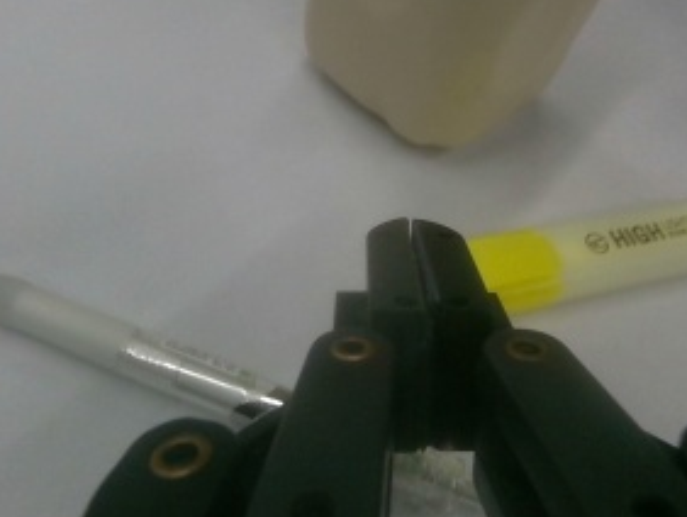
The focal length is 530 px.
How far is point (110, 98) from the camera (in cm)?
18.3
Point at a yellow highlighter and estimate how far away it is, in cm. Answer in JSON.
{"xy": [615, 249], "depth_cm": 15.9}
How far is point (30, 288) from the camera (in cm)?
13.2
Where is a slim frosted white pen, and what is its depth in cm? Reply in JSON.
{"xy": [169, 367], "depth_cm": 12.9}
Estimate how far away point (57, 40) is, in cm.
19.6
